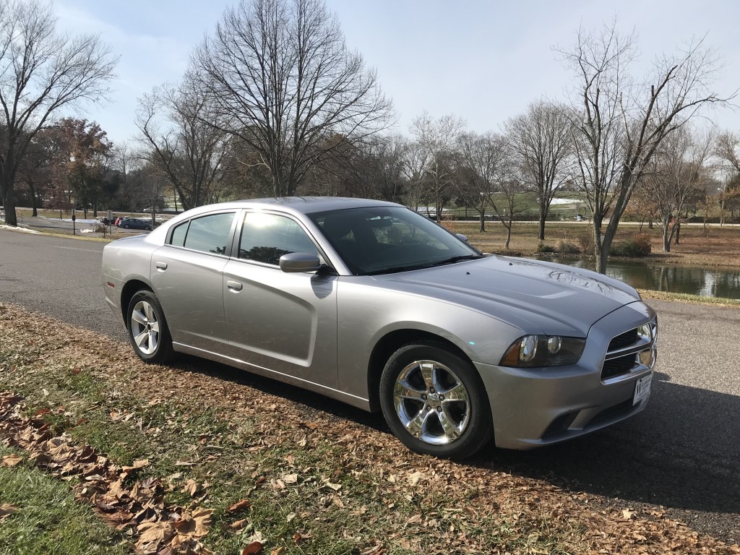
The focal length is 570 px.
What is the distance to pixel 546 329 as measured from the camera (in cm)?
305

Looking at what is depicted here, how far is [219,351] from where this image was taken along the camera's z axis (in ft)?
15.2

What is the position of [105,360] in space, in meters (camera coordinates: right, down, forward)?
(-2.53, 0.80, 5.46)

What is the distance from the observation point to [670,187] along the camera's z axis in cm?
4162

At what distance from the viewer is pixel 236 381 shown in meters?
4.91

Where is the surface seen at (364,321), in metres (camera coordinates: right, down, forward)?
(-0.03, 0.28, 3.58)

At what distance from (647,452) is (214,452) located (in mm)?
2652

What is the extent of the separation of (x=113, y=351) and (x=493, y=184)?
1954 inches

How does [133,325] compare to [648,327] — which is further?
[133,325]

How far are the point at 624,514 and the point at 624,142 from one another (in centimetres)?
1492

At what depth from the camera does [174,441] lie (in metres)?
3.61

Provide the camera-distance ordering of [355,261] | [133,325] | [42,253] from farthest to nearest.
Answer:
1. [42,253]
2. [133,325]
3. [355,261]

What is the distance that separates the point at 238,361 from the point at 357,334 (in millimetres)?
1326

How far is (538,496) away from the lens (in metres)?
2.98

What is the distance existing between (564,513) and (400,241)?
2.28m

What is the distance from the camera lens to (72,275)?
454 inches

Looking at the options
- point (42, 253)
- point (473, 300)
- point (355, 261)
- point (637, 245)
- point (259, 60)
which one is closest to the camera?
point (473, 300)

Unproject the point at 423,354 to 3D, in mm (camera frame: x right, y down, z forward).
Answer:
(314, 448, 3322)

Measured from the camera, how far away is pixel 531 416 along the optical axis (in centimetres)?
303

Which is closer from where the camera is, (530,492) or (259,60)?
(530,492)

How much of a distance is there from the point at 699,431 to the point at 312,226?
302 centimetres

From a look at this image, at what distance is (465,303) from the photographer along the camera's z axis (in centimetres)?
324

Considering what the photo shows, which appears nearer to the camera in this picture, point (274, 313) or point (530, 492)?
point (530, 492)
